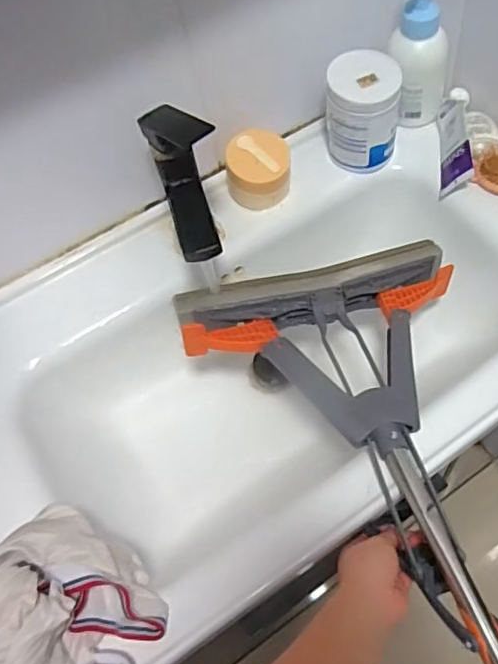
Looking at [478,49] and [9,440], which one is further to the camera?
[478,49]

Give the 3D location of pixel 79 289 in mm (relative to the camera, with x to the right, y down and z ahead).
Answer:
(-200, -50, 735)

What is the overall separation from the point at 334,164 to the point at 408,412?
36.9cm

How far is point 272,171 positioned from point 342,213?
0.12 meters

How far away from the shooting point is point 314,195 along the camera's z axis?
784mm

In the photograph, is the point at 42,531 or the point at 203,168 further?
the point at 203,168

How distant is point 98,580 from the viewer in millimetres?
516

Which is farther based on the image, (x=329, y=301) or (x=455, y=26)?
(x=455, y=26)

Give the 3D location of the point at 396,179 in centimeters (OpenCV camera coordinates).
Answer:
(20.2, -20.3, 77.3)

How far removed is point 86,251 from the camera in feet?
2.51

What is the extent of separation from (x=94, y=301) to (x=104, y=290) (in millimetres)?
18

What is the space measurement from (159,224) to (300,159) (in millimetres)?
210

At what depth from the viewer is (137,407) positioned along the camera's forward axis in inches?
29.40

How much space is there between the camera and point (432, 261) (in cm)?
71.7

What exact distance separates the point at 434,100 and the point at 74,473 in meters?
0.66

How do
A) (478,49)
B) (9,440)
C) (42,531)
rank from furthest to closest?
(478,49) → (9,440) → (42,531)

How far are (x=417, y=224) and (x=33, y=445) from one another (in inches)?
21.74

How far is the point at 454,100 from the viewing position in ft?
2.58

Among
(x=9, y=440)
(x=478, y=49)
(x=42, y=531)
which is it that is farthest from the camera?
(x=478, y=49)

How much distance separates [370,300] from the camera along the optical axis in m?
0.71

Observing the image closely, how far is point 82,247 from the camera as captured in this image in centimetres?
77.3

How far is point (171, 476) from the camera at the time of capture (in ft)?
2.40

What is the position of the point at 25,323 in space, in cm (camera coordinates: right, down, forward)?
(-25.8, -0.8, 72.0)
